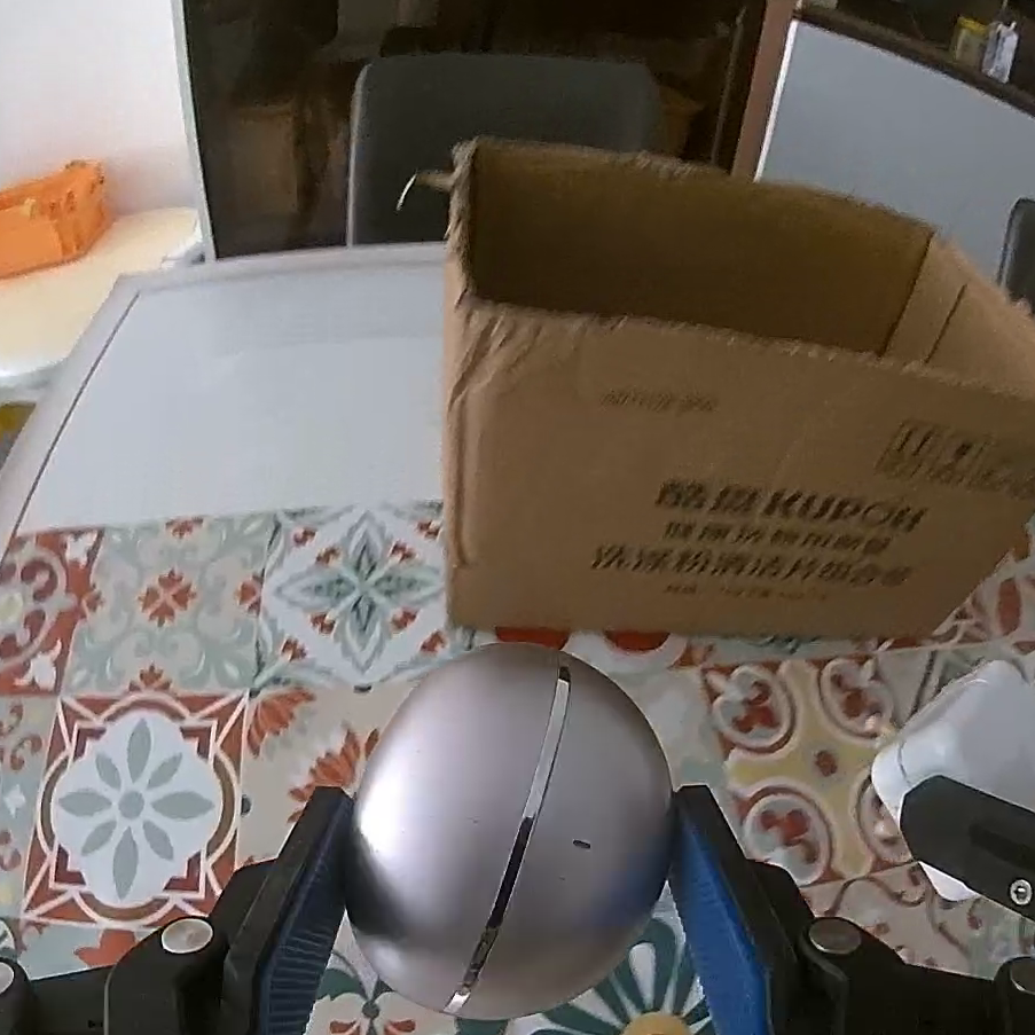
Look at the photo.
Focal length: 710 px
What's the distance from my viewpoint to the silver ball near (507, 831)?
It's about 94 mm away.

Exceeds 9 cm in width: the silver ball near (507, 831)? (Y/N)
N

